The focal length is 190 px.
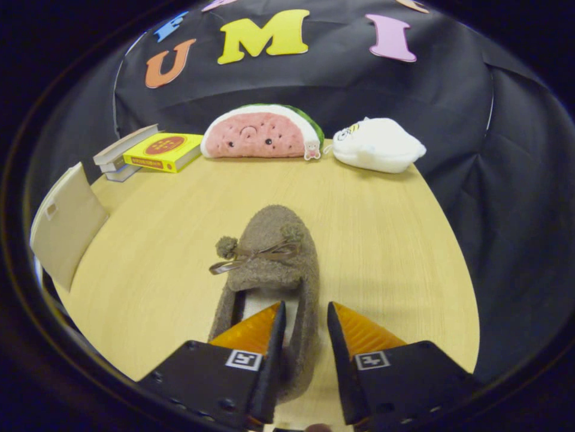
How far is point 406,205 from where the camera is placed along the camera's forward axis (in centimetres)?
28.5

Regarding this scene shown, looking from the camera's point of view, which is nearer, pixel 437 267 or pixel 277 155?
pixel 437 267

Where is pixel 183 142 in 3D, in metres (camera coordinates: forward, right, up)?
(0.481, -0.324, 0.251)

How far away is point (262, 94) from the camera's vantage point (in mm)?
565

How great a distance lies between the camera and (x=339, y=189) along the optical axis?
0.329m

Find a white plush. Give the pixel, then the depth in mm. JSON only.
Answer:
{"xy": [378, 144], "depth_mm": 321}

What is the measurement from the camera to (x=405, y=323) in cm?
13.3

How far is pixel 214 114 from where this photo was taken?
645mm

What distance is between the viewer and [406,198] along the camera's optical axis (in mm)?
303

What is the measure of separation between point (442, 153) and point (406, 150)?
0.470 meters

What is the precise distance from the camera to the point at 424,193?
1.037 feet

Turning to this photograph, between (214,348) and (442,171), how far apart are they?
91.4 cm

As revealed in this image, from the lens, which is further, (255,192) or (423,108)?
(423,108)

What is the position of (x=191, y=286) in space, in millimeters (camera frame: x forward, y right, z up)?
(184, -111, -88)

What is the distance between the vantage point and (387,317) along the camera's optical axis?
14.3 centimetres

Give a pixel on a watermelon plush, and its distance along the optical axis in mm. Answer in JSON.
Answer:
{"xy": [261, 131], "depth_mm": 386}

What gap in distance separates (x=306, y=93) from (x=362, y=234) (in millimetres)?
601

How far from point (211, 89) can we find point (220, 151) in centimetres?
44.5

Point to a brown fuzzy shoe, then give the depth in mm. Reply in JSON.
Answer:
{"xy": [276, 258], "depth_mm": 153}

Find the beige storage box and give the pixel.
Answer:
(66,222)

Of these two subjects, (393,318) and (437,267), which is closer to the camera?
(393,318)

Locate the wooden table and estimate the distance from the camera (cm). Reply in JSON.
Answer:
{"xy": [381, 240], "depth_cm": 22.7}
